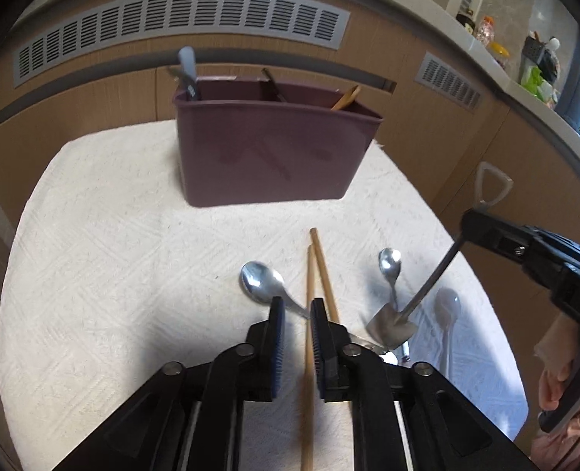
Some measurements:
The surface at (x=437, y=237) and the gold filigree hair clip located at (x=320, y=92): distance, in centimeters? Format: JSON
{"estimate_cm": null}
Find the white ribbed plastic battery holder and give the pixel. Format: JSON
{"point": null}
